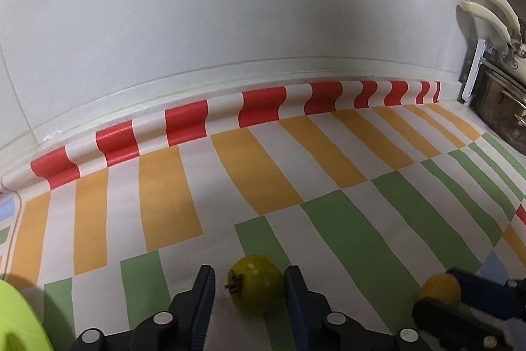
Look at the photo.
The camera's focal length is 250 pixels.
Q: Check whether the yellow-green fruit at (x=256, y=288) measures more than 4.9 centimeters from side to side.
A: No
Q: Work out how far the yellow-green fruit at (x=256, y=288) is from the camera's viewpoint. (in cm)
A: Approximately 11 centimeters
